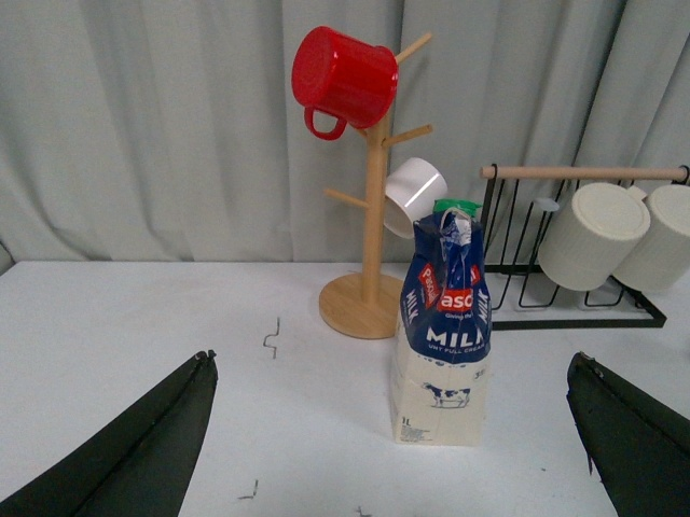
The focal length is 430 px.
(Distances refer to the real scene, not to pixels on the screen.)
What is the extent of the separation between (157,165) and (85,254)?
0.20m

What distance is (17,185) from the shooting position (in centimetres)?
53.4

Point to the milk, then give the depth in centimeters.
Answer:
(443, 345), 29.5 centimeters

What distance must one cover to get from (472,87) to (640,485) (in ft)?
1.53

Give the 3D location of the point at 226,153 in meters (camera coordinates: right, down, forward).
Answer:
(-0.141, -0.134, 0.513)

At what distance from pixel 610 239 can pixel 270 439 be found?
366mm

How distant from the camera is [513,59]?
0.47m

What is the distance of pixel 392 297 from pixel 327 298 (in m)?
0.08

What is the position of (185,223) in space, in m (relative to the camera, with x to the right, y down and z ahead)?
(-0.212, -0.056, 0.572)

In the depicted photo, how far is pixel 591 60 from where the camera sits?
47.5cm

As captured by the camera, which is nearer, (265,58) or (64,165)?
(265,58)

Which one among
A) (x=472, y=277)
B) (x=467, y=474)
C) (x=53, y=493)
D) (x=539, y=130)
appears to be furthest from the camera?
(x=539, y=130)

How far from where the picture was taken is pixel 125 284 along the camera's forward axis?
1.882 feet

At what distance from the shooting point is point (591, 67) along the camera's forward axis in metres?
0.48

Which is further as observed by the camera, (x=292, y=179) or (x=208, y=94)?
(x=292, y=179)

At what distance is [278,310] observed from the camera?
531 mm

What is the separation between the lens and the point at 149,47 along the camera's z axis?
1.449 ft

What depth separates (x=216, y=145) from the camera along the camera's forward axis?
504mm
